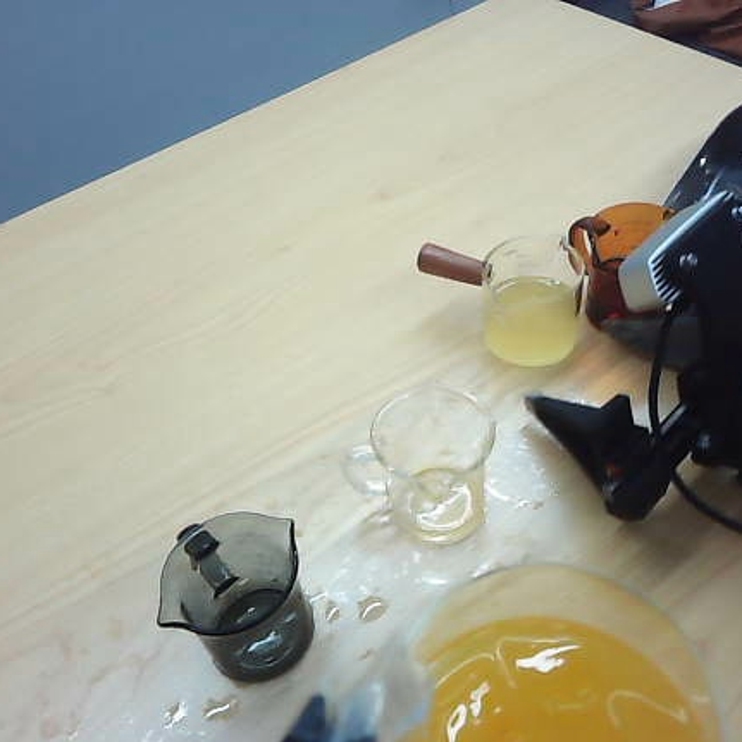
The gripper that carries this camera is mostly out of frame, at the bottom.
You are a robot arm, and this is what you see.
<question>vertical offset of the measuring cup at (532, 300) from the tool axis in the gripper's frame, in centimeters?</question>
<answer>The up/down offset of the measuring cup at (532, 300) from the tool axis, in the tool frame, is 8.4 centimeters down.</answer>
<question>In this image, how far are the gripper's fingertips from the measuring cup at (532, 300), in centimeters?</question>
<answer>The measuring cup at (532, 300) sits 38.7 centimeters from the gripper's fingertips.</answer>
